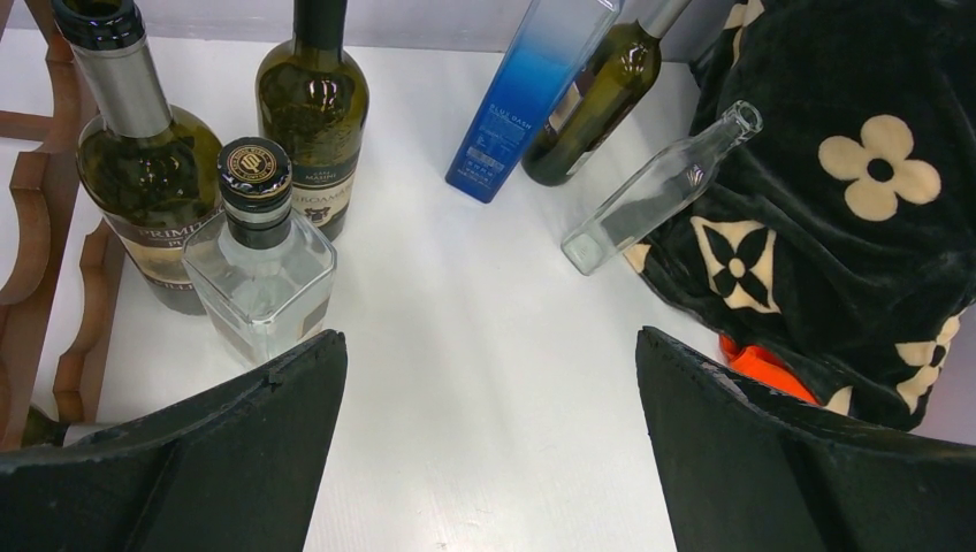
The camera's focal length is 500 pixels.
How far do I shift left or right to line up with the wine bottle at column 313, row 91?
11 centimetres left.

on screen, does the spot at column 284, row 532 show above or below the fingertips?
Below.

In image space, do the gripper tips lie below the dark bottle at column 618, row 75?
Yes.

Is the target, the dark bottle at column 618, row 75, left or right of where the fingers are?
Right.

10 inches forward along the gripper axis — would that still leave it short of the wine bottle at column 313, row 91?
No.

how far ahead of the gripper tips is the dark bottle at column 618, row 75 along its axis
Roughly 37 centimetres.

